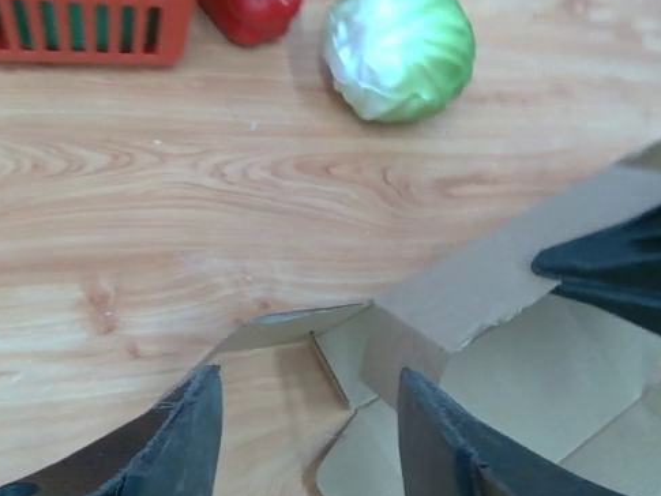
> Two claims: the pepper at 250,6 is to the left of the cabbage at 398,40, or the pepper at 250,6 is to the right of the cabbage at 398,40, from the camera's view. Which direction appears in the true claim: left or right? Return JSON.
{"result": "left"}
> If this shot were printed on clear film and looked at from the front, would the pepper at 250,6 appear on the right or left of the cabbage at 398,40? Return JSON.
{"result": "left"}
